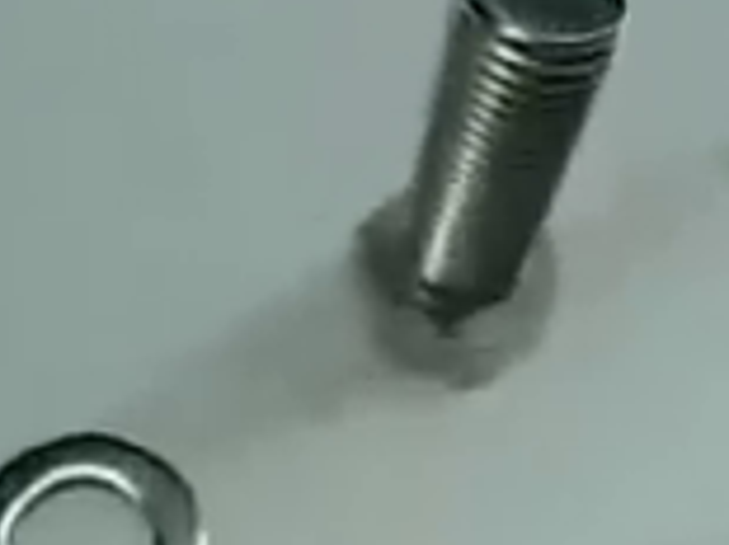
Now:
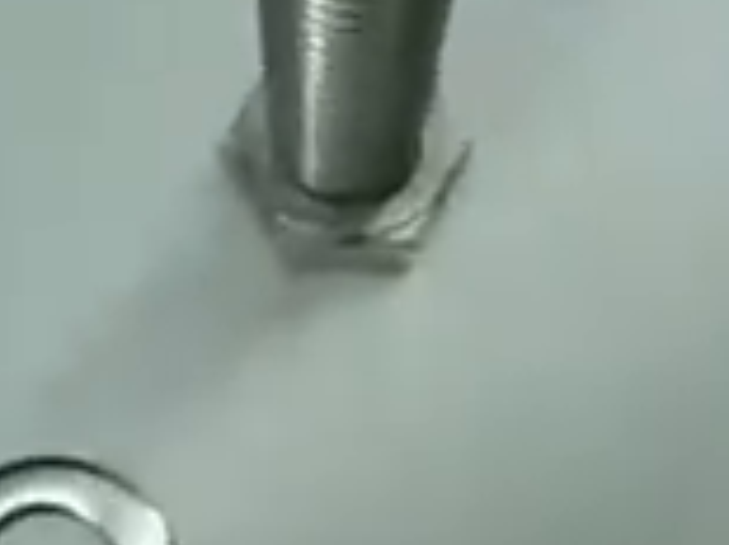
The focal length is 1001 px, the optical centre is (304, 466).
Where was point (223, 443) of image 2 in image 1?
[281, 480]
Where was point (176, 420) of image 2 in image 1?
[242, 451]
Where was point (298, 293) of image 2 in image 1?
[379, 376]
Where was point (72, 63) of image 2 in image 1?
[246, 134]
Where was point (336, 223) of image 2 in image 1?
[435, 314]
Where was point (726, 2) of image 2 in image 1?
out of view
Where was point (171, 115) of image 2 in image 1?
[317, 201]
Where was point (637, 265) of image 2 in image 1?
[681, 436]
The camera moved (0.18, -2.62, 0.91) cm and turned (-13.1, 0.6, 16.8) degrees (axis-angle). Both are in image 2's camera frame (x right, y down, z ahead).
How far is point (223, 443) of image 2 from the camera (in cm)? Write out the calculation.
In image 1: (281, 480)
Lens distortion: small
Corrected for the turn = (281, 480) rotated by (13.1, -0.6, -16.8) degrees = (241, 259)
Shift in y = 259 − 443 = -184 px
Pixels from centre = 259 − 466 = -207 px
Depth = (focal length × move down − pixels from centre × move ahead) ÷ shift = (1001 × (-2.62) − (-207) × 0.91) ÷ (-184) = (-2622.62 − (-188.37)) ÷ (-184) = -2434.25 ÷ (-184) = 13.2 cm
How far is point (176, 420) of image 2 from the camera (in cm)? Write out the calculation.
In image 1: (242, 451)
Lens distortion: small
Corrected for the turn = (242, 451) rotated by (13.1, -0.6, -16.8) degrees = (194, 242)
Shift in y = 242 − 420 = -178 px
Pixels from centre = 242 − 466 = -224 px
Depth = (focal length × move down − pixels from centre × move ahead) ÷ shift = (1001 × (-2.62) − (-224) × 0.91) ÷ (-178) = (-2622.62 − (-203.84)) ÷ (-178) = -2418.78 ÷ (-178) = 13.6 cm
